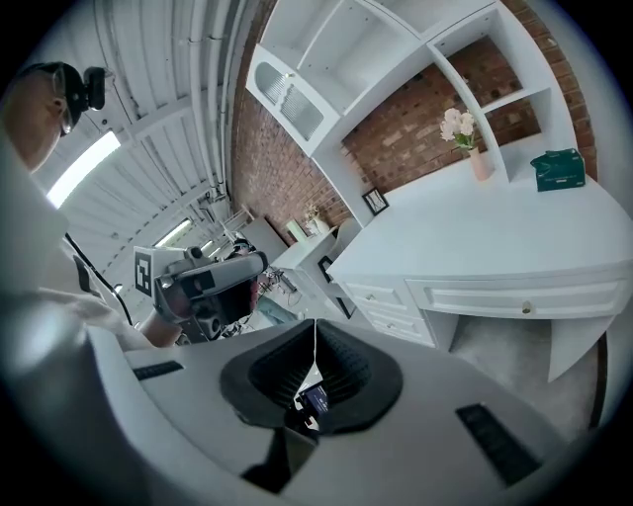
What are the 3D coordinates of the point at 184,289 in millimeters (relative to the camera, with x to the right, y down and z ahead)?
(-166, 49, 148)

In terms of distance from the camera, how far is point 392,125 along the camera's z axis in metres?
0.607

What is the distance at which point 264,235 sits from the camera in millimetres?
2631

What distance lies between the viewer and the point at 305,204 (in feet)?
5.347

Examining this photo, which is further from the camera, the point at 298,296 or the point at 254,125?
the point at 298,296

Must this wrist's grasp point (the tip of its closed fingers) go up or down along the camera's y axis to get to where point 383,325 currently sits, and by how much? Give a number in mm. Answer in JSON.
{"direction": "down", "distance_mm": 349}

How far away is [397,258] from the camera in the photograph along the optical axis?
44.9 centimetres

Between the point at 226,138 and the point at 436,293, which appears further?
the point at 226,138

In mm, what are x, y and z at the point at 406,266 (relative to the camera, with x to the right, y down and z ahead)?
(256, 47, 390)

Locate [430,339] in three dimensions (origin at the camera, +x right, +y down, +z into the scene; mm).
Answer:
(466, 370, 475)

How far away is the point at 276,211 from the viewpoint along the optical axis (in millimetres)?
2251

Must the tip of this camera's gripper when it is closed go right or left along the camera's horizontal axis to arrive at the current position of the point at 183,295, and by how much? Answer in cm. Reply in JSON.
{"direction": "left", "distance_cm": 16.3}

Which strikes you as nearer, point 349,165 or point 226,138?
point 349,165

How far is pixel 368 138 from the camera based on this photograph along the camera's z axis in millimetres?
745

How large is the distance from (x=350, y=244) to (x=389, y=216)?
0.260 m

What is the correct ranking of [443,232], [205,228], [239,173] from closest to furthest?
[443,232], [239,173], [205,228]

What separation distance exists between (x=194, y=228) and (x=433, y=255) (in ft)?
16.724

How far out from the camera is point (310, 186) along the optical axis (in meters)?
1.384

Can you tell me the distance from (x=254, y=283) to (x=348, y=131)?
3.045 ft

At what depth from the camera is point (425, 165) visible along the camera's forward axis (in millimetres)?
640

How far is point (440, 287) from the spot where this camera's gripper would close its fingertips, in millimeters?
369

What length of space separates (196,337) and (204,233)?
196.09 inches

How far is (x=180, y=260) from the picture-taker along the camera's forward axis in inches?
6.70

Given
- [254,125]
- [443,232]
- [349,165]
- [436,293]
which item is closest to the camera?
[436,293]

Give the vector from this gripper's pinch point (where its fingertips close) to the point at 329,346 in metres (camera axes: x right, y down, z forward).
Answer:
(0.015, 0.007, -0.024)

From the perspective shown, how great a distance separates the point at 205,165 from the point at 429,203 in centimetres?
262.3

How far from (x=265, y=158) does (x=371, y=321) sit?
6.141ft
